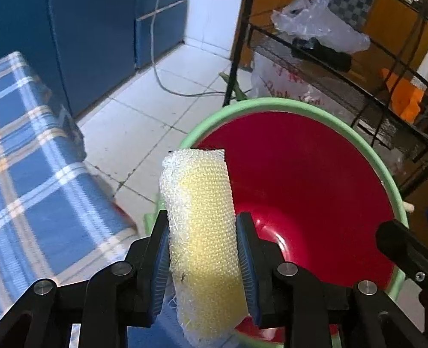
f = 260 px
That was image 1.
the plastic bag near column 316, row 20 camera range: 37.4 centimetres
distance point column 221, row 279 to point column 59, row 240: 11.1 centimetres
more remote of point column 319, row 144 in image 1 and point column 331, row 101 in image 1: point column 331, row 101 in image 1
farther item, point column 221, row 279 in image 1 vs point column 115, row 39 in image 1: point column 115, row 39 in image 1
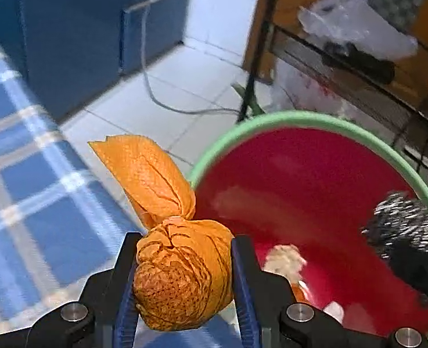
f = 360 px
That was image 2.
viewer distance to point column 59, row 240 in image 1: 14.7 centimetres
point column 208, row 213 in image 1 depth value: 10.8 centimetres
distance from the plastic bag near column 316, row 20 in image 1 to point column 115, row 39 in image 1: 75.7 centimetres
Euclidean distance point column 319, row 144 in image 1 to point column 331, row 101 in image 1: 23.3 centimetres
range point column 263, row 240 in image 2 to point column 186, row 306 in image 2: 38.7 centimetres
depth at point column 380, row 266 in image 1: 21.8 centimetres
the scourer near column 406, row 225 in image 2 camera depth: 17.3 centimetres
